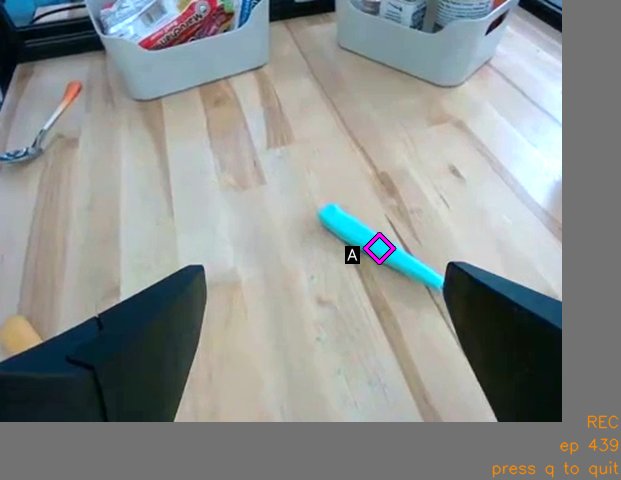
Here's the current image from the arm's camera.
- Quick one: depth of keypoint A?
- 30.5 centimetres
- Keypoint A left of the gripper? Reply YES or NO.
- NO
